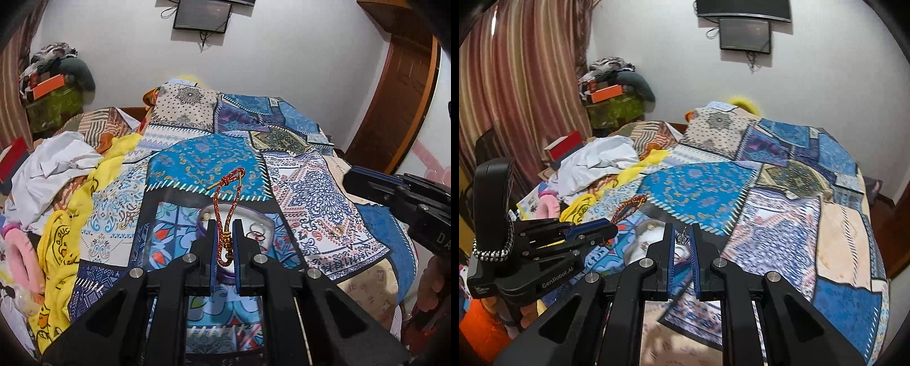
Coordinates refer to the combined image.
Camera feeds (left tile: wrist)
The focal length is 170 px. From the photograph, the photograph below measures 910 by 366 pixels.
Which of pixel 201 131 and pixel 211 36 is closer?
pixel 201 131

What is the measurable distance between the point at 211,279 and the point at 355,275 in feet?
0.640

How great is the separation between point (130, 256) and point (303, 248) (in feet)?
0.725

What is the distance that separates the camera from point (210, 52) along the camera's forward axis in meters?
1.102

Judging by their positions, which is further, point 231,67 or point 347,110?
point 347,110

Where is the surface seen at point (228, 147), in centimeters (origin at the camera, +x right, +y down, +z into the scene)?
(0.7, -8.0, 40.7)

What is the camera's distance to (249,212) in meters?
0.230

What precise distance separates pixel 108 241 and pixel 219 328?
19.6cm

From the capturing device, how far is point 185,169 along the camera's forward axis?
0.938 feet

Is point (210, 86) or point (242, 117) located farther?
point (210, 86)

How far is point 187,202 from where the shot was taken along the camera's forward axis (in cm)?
24.8

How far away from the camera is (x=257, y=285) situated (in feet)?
0.217

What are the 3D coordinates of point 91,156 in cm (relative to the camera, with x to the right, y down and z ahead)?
(-49.1, -9.2, 48.8)

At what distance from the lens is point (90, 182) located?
0.325 metres

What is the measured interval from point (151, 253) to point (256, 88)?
1.546 metres

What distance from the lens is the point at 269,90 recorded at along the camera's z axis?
139.9 centimetres

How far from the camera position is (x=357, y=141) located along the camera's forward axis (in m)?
1.718
